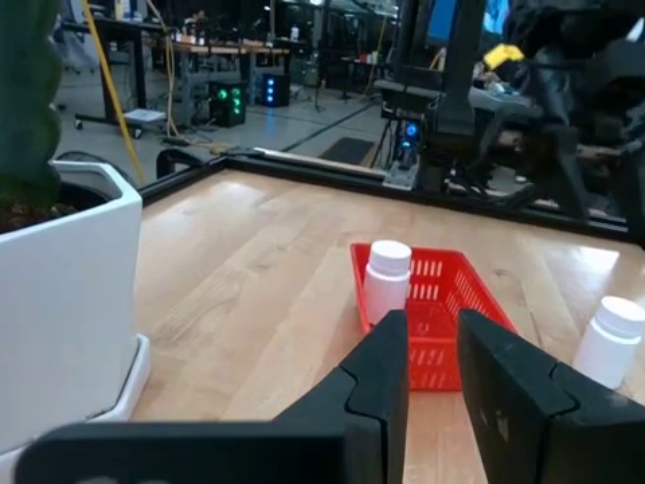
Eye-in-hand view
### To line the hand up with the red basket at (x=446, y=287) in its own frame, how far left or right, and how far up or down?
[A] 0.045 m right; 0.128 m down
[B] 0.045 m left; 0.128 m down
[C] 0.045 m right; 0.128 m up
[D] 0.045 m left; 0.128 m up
A

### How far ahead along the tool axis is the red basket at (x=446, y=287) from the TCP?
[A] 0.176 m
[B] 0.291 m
B

